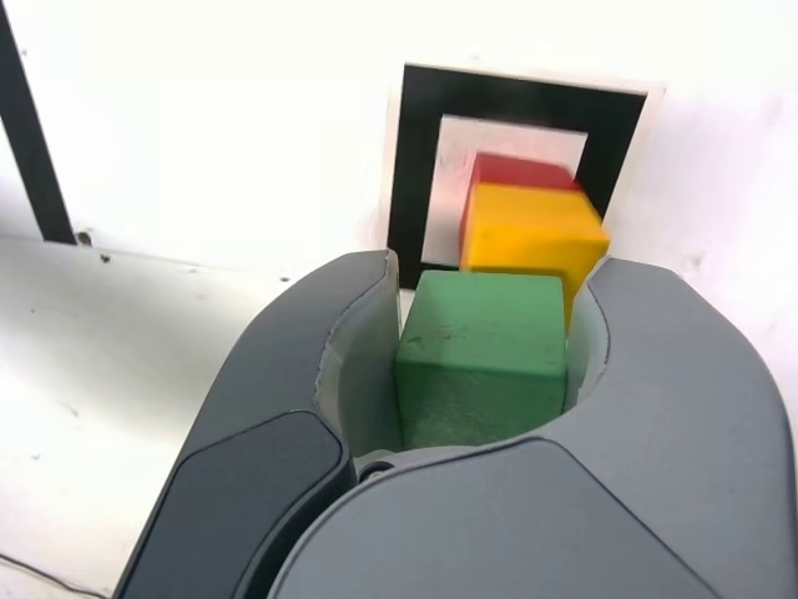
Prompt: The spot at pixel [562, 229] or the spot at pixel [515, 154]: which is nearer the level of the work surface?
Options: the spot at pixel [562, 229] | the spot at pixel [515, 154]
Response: the spot at pixel [515, 154]

